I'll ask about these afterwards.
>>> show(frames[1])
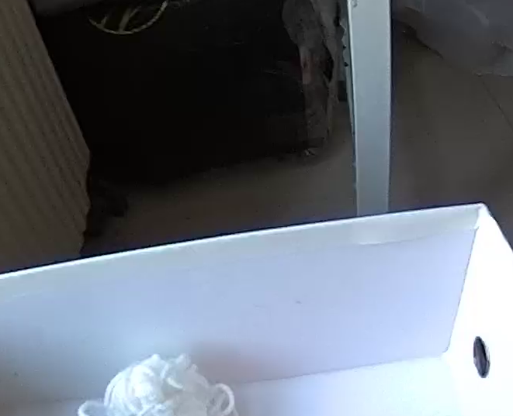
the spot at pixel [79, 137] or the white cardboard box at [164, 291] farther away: the spot at pixel [79, 137]
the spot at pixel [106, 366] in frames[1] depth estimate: 286 mm
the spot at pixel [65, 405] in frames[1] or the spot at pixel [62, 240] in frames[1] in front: the spot at pixel [65, 405] in frames[1]
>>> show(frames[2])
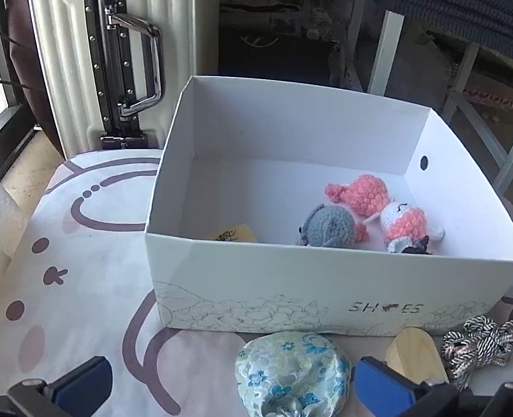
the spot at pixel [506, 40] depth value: 456 mm
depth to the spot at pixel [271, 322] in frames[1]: 269 mm
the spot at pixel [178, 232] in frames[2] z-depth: 369 mm
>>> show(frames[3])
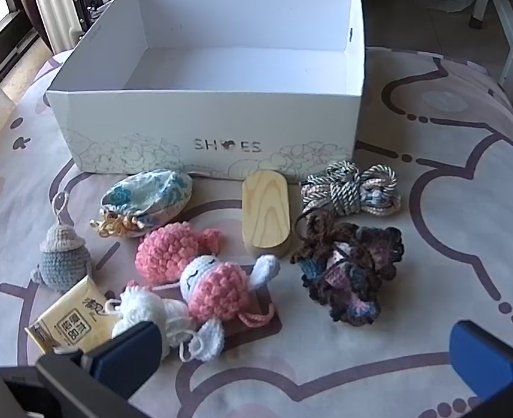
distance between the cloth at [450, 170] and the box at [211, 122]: 262 mm
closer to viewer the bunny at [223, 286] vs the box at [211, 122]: the bunny
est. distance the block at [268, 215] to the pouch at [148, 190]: 118 mm
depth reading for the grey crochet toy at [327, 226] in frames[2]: 337 mm
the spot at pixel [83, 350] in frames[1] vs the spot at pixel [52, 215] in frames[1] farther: the spot at pixel [52, 215] in frames[1]
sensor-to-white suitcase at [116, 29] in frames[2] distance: 394 mm
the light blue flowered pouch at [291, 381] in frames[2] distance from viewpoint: 241 mm
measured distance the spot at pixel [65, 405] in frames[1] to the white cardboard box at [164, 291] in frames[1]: 121 mm
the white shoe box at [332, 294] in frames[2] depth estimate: 256 mm
